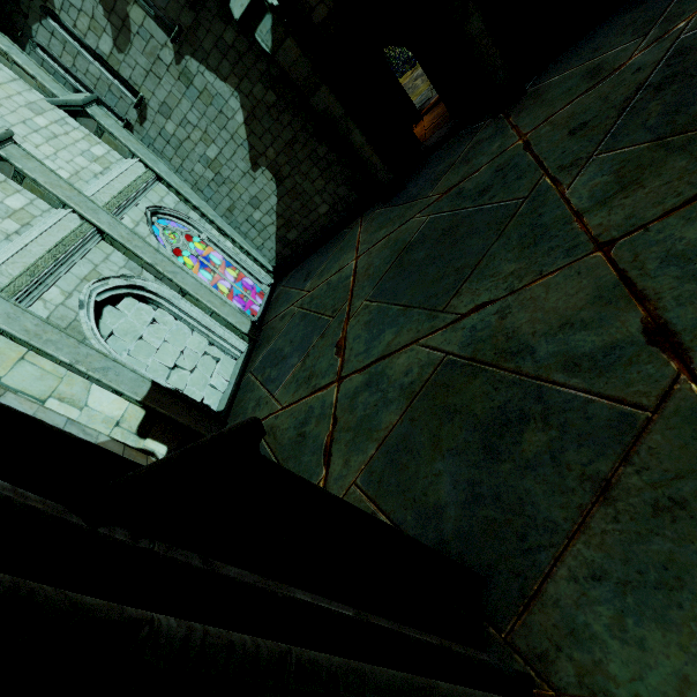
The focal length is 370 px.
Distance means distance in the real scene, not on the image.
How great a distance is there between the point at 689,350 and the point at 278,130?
10.4m

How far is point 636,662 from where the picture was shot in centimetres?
238

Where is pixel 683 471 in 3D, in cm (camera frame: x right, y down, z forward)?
(246, 91, 277)

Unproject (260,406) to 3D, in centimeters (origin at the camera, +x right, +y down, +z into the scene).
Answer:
(-200, 132, 830)

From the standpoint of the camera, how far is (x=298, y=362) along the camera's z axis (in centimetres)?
826

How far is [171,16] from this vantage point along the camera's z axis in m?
8.76

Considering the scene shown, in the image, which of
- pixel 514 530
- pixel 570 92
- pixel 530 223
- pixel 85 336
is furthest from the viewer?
pixel 85 336

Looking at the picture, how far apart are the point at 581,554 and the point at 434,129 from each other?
37.5 ft

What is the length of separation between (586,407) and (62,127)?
520 inches

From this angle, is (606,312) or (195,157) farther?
(195,157)

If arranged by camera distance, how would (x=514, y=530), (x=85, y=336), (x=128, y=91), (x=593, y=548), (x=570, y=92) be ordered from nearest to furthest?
1. (x=593, y=548)
2. (x=514, y=530)
3. (x=570, y=92)
4. (x=85, y=336)
5. (x=128, y=91)

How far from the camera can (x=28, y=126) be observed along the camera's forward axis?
8.92 metres

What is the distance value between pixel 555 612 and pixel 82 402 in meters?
8.06

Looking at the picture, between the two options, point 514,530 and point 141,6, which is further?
point 141,6

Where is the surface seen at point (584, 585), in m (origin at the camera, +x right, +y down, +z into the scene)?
(1.74, 1.76, 2.77)

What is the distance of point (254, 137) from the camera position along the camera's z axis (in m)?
10.3

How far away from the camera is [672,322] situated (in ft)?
11.3

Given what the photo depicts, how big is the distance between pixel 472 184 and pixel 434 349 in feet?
13.6

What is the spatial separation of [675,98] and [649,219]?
2.30m

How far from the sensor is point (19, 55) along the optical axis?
925cm

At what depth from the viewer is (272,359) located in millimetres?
9395

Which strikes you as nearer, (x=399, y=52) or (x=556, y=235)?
(x=556, y=235)

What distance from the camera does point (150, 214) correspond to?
1037 cm
